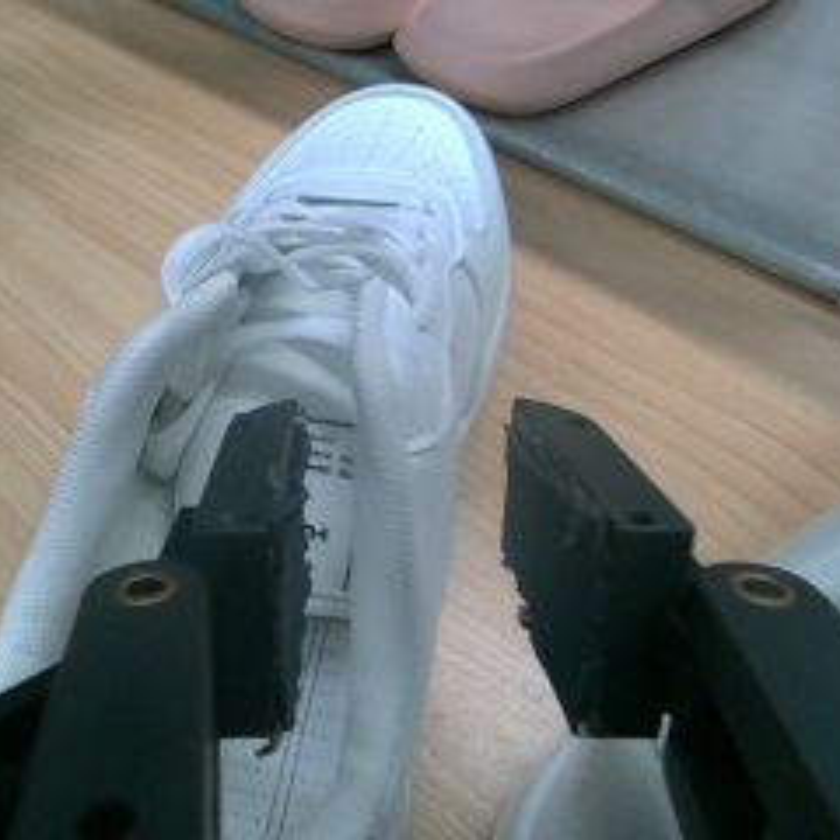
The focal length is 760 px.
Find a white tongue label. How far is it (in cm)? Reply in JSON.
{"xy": [334, 435], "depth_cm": 17.7}
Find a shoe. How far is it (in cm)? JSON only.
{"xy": [334, 288], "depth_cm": 17.9}
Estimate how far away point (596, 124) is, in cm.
33.1
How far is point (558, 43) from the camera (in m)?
0.319
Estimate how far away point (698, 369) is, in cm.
25.6
